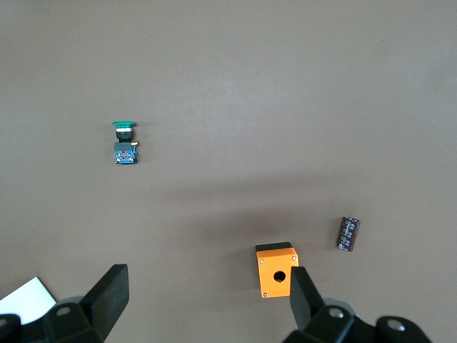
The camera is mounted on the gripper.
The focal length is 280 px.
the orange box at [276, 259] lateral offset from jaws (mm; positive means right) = 98
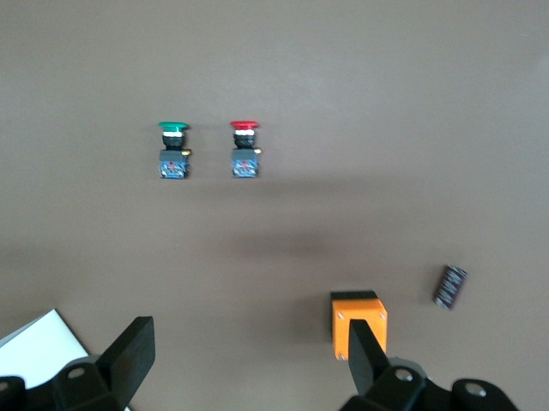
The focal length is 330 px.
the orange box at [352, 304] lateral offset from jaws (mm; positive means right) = 127
